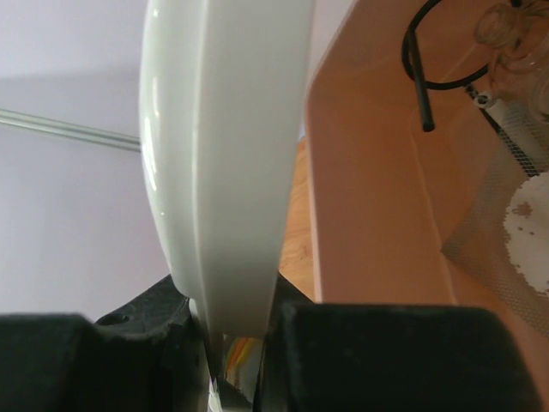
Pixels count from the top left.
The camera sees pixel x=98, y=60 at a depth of 24.0 in.
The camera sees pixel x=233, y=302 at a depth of 3.0 in.
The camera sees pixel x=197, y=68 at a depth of 2.3 in.
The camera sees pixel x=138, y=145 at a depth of 36.6 in.
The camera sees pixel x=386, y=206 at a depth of 11.9 in.
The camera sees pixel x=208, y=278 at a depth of 2.9 in.
